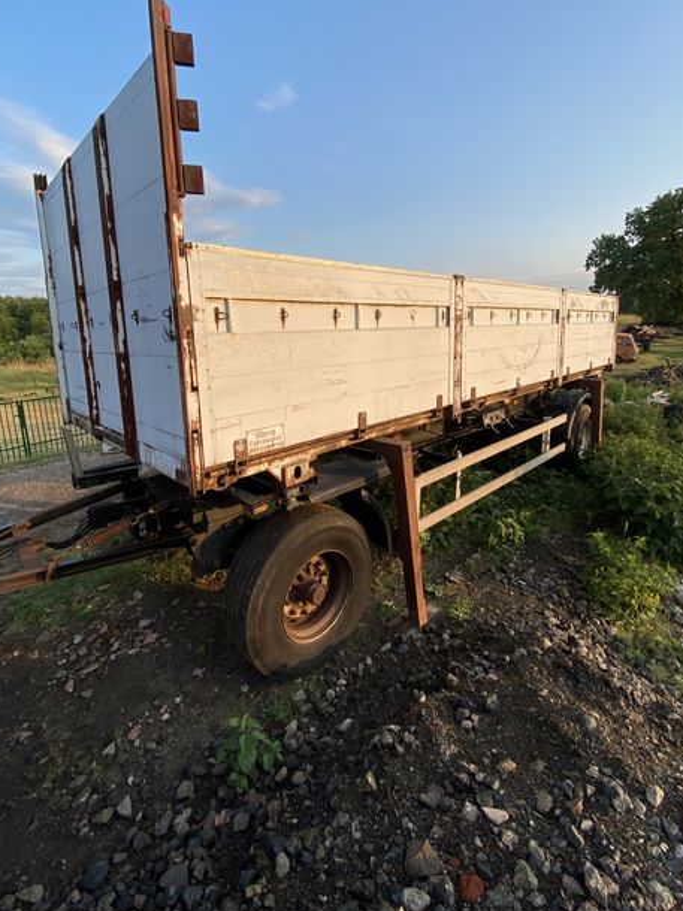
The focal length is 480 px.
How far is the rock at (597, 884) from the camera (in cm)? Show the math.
Endpoints: (582, 868), (616, 896)
Physical size ≈ 18.1 cm
Apparent size = √((616 - 582)² + (896 - 868)²) = 44 px
Distance from the camera = focal length · physical size / apparent size = 480 · 18.1 / 44 = 197.5 cm
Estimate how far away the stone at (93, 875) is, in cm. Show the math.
Endpoints: (104, 859), (88, 891)
Physical size ≈ 16.1 cm
Apparent size = √((104 - 88)² + (891 - 859)²) = 36 px
Distance from the camera = focal length · physical size / apparent size = 480 · 16.1 / 36 = 214.7 cm
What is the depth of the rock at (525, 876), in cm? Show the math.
Endpoints: (524, 860), (524, 891)
Physical size ≈ 12.9 cm
Apparent size = 891 - 860 = 31 px
Distance from the camera = focal length · physical size / apparent size = 480 · 12.9 / 31 = 199.7 cm
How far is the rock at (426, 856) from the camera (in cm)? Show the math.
Endpoints: (423, 839), (423, 877)
Physical size ≈ 16.5 cm
Apparent size = 877 - 839 = 38 px
Distance from the camera = focal length · physical size / apparent size = 480 · 16.5 / 38 = 208.4 cm
